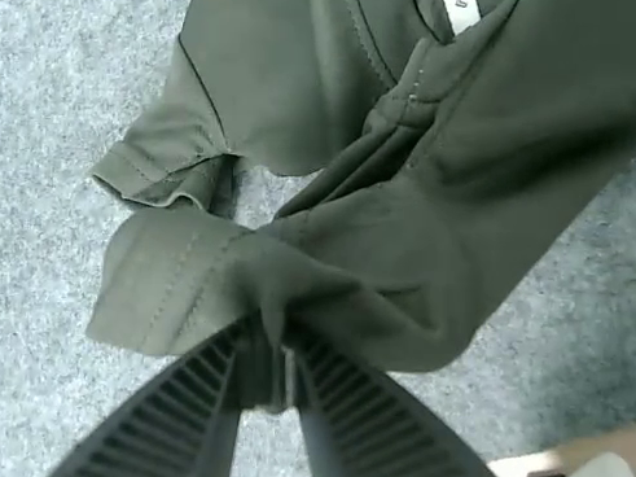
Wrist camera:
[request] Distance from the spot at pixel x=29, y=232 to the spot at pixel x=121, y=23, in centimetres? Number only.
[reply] 9.1
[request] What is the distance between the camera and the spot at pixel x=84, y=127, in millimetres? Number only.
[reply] 217
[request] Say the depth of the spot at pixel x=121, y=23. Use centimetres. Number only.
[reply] 20.7
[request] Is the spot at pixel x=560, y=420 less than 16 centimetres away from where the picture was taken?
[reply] Nope.
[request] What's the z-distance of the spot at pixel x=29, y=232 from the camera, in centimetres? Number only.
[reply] 23.3
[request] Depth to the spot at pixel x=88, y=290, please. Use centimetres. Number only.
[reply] 23.4
